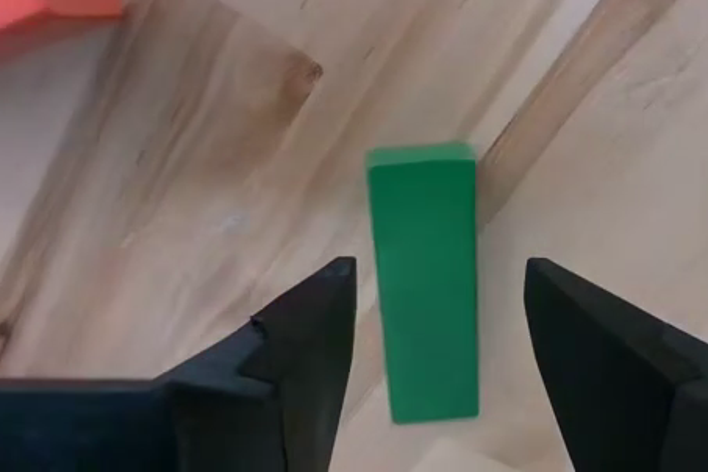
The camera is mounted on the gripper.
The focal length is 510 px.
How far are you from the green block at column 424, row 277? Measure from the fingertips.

Roughly 0.5 in

